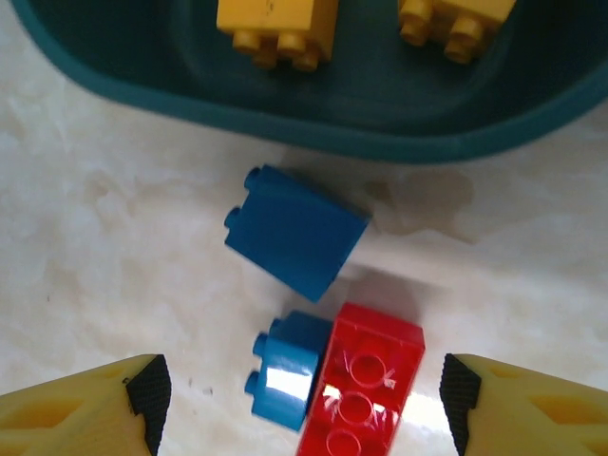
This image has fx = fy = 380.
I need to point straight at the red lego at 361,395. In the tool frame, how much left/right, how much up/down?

Right 2.0 cm, then down 3.7 cm

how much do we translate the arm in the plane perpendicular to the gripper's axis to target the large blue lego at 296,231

Left 0.3 cm, then up 1.9 cm

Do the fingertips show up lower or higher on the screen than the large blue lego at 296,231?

Lower

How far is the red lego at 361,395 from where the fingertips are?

4.9 cm

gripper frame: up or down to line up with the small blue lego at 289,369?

Down

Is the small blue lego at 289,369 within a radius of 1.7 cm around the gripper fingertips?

No

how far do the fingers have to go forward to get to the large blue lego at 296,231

4.2 cm

